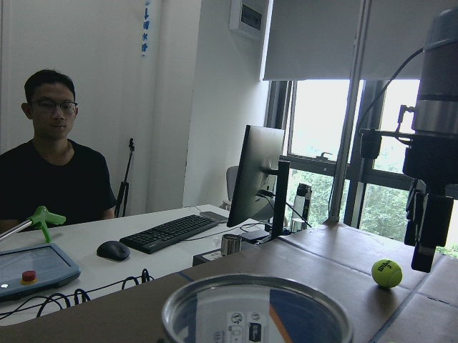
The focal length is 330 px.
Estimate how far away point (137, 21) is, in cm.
250.3
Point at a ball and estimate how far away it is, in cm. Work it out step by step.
Location: (387, 271)
Opposite edges: (386, 259), (386, 287)
Size in pixels = 287 - 259 = 28 px
Physical size: about 6.4 cm
Distance = focal length * physical size / size in pixels = 330 * 6.4 / 28 = 75.4 cm
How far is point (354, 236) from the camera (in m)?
1.181
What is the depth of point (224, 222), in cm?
149.2
